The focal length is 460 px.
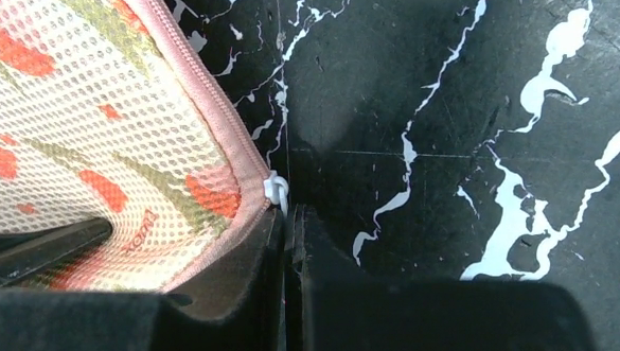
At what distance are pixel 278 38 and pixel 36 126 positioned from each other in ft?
0.273

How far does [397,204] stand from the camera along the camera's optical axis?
14.6cm

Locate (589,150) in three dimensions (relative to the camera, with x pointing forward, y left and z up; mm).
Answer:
(123, -76, 7)

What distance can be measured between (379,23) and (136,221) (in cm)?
10.5

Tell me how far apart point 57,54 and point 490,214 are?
0.135m

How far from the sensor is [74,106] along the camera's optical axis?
0.139 metres

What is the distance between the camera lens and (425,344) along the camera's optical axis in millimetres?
31

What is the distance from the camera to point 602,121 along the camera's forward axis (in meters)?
0.120

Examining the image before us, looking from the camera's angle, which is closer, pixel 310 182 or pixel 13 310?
pixel 13 310

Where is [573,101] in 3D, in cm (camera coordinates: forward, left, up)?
(12.0, -7.0, 2.0)

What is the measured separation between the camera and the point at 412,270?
0.500ft

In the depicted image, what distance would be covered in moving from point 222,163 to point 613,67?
0.358ft

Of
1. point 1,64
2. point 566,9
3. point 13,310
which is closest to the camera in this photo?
point 13,310

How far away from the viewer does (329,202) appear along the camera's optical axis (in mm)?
154

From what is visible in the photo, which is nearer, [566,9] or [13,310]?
[13,310]

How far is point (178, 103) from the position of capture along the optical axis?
13.0 cm

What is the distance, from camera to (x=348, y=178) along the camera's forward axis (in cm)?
14.9

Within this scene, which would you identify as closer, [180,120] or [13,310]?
[13,310]

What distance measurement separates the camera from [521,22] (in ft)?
0.387

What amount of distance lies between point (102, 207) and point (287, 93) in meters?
0.079

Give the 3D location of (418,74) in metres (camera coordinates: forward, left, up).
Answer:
(0.131, -0.031, 0.029)

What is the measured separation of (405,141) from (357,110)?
0.017 meters

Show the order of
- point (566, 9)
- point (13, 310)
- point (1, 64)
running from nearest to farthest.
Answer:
point (13, 310) → point (566, 9) → point (1, 64)
